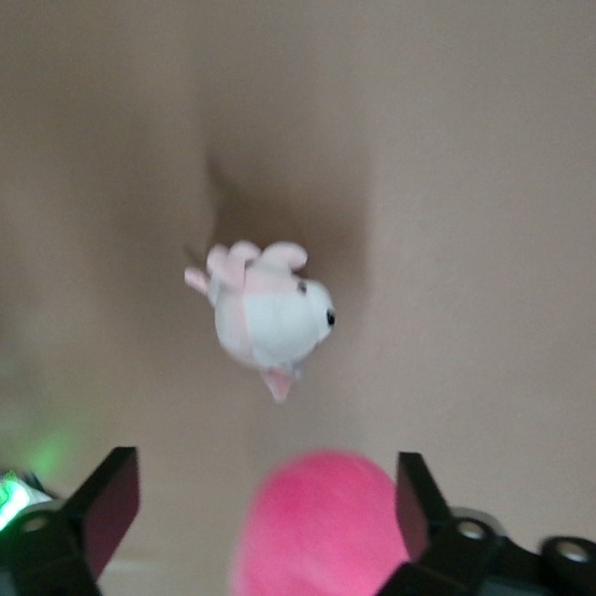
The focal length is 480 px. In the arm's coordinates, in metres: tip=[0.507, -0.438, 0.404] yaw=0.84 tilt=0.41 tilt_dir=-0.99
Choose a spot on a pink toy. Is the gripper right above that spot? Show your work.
Pink toy: pixel (273, 316)
Going straight down, the gripper lands at: (325, 191)
Error right in the picture ~ -0.041 m
Error up in the picture ~ -0.083 m
Picture right, in the arm's axes = (cos(yaw), sin(yaw)) = (cos(0.84), sin(0.84)) = (0.667, 0.745)
Picture up, in the arm's axes = (-sin(yaw), cos(yaw)) = (-0.745, 0.667)
Move = error right * picture right + error up * picture up = -0.041 * (0.667, 0.745) + (-0.083) * (-0.745, 0.667) = (0.034, -0.086) m
Goal = tip + move = (0.507, -0.438) + (0.034, -0.086) = (0.541, -0.524) m
Distance to move = sqrt(0.034**2 + (-0.086)**2) = 0.092 m
Lined up (within 0.02 m)? 0.092 >= 0.02, so no
